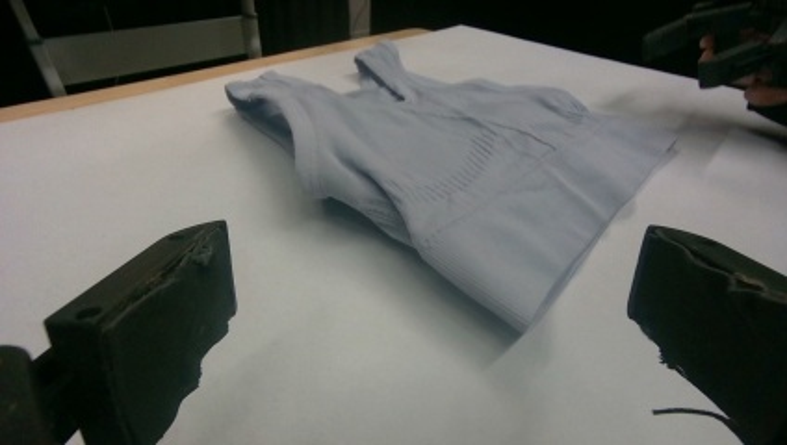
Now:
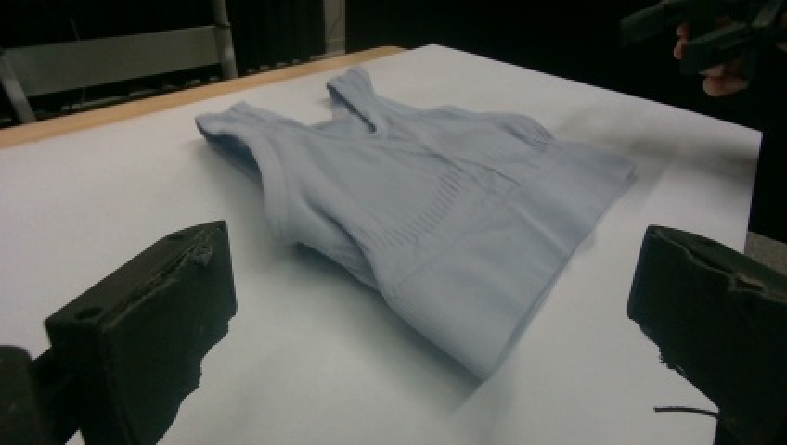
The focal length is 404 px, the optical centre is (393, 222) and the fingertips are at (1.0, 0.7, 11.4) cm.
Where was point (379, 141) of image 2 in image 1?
[409, 106]
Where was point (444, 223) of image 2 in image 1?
[477, 182]
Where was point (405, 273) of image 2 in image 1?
[439, 225]
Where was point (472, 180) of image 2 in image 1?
[505, 143]
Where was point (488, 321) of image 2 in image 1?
[524, 276]
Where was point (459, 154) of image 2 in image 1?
[492, 119]
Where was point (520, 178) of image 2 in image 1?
[556, 143]
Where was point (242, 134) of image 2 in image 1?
[272, 96]
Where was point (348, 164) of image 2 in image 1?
[378, 124]
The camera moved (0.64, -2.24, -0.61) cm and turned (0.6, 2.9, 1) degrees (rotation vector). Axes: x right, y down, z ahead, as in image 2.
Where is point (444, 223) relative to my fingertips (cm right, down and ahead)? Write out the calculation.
In image 1: (477, 182)
Lens distortion: small
Corrected for the turn = (477, 182) rotated by (-0.6, -2.9, -1) degrees = (455, 185)
Disparity in y = 185 − 223 = -38 px
Pixels from centre = 185 − 222 = -37 px
Depth = (focal length × move down − pixels from centre × move ahead) / disparity = (404 × (-2.24) − (-37) × (-0.61)) / (-38) = (-904.96 − 22.57) / (-38) = -927.53 / (-38) = 24.4 cm
Right of the camera = (x − centre x) × depth / focal length = (444 − 393) × 24.4 / 404 = 3.1 cm
Down from the camera = (y − centre y) × depth / focal length = (223 − 222) × 24.4 / 404 = 0.1 cm
Offset = (right, down, depth) − fingertips = (3.1, 0.1, 24.4) − (1.0, 0.7, 11.4) = (2.1, -0.6, 13.0) cm
Between the fingers? no
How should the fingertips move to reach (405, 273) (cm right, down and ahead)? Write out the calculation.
In image 1: (439, 225)
Lens distortion: small
Corrected for the turn = (439, 225) rotated by (-0.6, -2.9, -1) degrees = (418, 229)
Disparity in y = 229 − 273 = -44 px
Pixels from centre = 229 − 222 = 7 px
Depth = (focal length × move down − pixels from centre × move ahead) / disparity = (404 × (-2.24) − 7 × (-0.61)) / (-44) = (-904.96 − (-4.27)) / (-44) = -900.69 / (-44) = 20.5 cm
Right of the camera = (x − centre x) × depth / focal length = (405 − 393) × 20.5 / 404 = 0.6 cm
Down from the camera = (y − centre y) × depth / focal length = (273 − 222) × 20.5 / 404 = 2.6 cm
Offset = (right, down, depth) − fingertips = (0.6, 2.6, 20.5) − (1.0, 0.7, 11.4) = (-0.4, 1.9, 9.1) cm
Between the fingers? no
